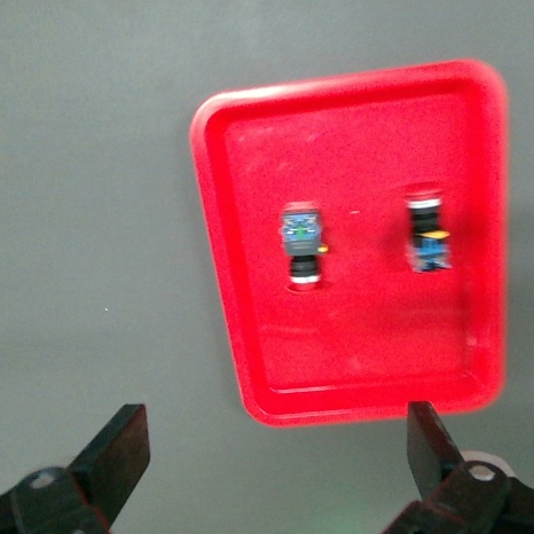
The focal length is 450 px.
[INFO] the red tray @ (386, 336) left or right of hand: right
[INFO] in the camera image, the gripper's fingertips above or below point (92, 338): below
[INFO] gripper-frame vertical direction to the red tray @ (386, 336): down
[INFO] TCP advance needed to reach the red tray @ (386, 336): 0.291 m
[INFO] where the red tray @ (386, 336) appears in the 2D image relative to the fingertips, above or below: above
